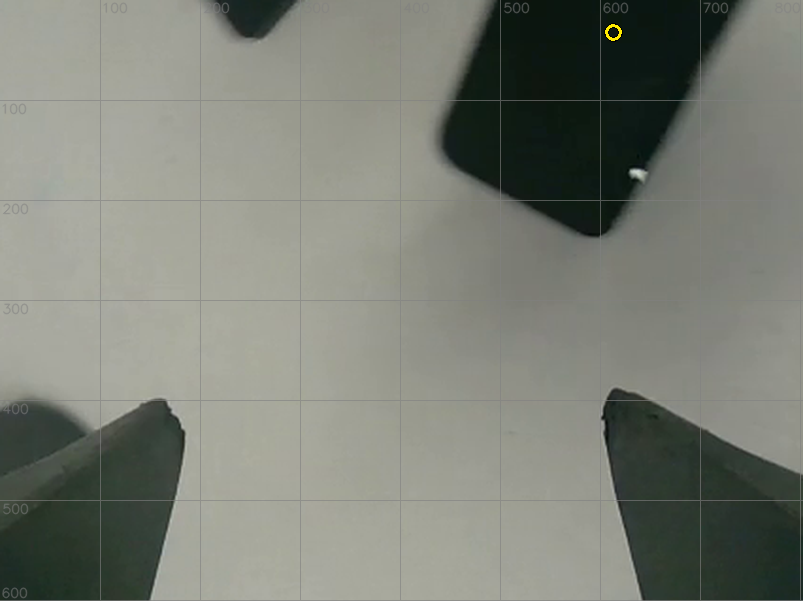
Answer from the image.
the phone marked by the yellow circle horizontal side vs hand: right
